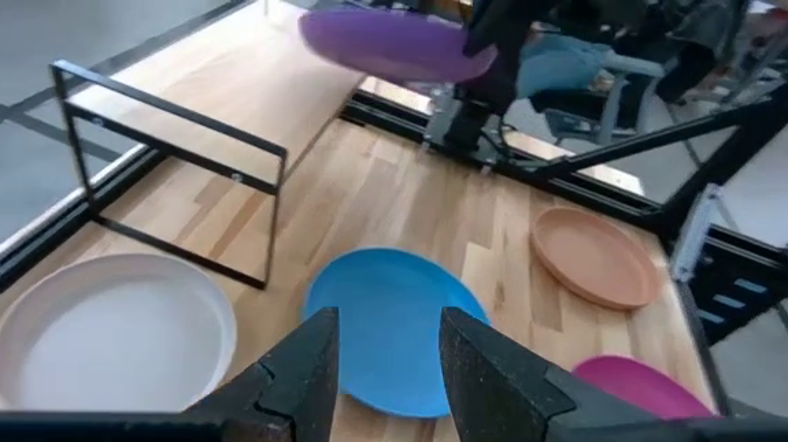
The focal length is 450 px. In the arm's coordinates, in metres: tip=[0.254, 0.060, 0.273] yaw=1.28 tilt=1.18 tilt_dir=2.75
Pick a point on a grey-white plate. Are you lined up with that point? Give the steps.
Grey-white plate: at (113, 335)
Going straight down, the gripper lands: below the picture
Error right in the picture ≈ -0.169 m
Error up in the picture ≈ 0.168 m
Picture right, in the arm's axes = (cos(yaw), sin(yaw)) = (cos(1.28), sin(1.28)) = (0.287, 0.958)
Picture up, in the arm's axes = (-sin(yaw), cos(yaw)) = (-0.958, 0.287)
Move = error right × picture right + error up × picture up = -0.169 × (0.287, 0.958) + 0.168 × (-0.958, 0.287) = (-0.209, -0.114) m
Goal = tip + move = (0.254, 0.060) + (-0.209, -0.114) = (0.045, -0.054) m
Distance to move = √((-0.209)² + (-0.114)²) = 0.238 m
Lined up (within 0.02 m)? 0.238 ≥ 0.02, so no
